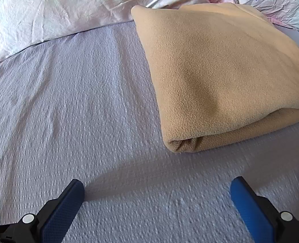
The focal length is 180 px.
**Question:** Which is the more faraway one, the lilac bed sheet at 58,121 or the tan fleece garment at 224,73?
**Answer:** The lilac bed sheet.

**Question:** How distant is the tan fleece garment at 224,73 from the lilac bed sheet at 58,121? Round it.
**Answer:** 15 cm.

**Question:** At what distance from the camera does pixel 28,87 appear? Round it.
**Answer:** 19 cm.

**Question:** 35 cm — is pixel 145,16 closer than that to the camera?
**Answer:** Yes.

